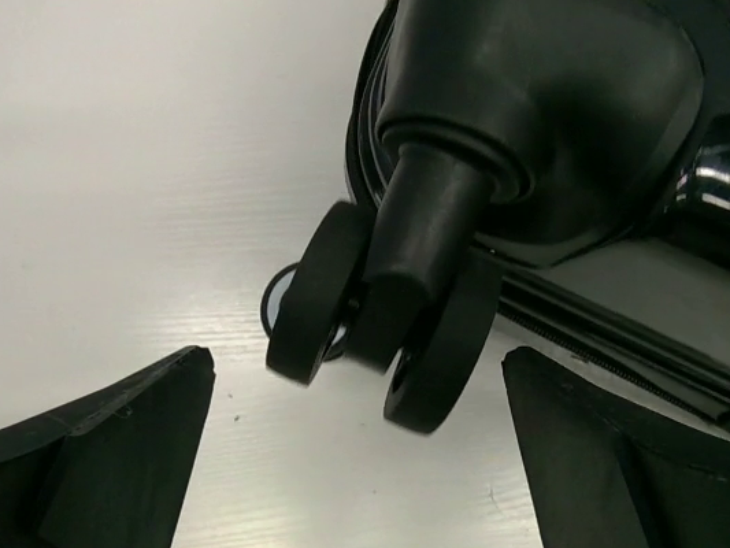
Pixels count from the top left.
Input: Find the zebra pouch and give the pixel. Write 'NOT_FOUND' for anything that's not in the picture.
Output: NOT_FOUND
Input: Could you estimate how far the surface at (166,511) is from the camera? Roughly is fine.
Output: 115mm
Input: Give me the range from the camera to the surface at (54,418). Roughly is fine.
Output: 91mm
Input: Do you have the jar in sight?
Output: no
